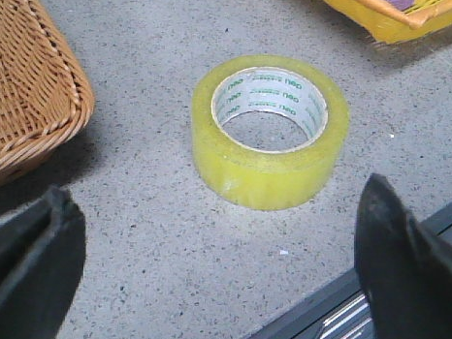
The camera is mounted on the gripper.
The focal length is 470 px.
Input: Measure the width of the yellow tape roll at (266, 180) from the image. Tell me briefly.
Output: Just about 10.3 cm.
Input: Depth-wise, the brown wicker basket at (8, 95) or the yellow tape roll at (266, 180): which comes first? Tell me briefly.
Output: The yellow tape roll.
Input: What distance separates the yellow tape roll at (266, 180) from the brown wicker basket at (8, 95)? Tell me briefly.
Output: Somewhere around 21.4 cm.
